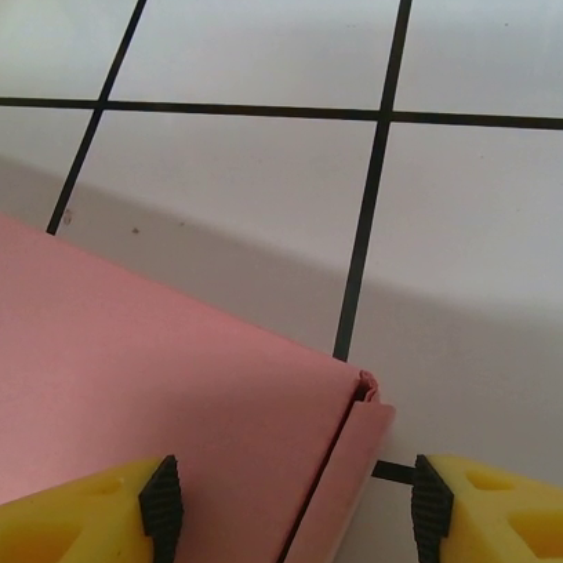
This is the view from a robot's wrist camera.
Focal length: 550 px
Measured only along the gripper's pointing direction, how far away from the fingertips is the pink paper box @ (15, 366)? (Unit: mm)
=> 27
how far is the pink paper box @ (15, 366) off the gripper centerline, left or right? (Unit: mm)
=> left by 59
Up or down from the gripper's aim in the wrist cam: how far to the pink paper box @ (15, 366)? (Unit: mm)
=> up by 6
